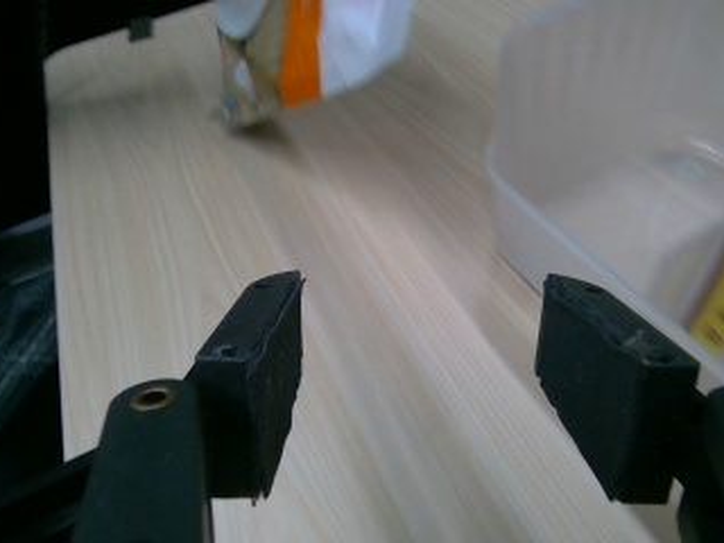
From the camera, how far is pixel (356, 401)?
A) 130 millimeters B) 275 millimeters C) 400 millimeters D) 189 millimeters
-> D
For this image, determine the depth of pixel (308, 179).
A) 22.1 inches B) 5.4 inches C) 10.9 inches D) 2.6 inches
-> C
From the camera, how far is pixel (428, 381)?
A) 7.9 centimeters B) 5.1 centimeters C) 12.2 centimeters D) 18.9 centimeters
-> D
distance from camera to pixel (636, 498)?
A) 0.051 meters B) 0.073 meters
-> B
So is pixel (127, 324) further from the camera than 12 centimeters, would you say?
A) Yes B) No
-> A
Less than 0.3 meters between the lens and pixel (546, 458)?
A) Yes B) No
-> A
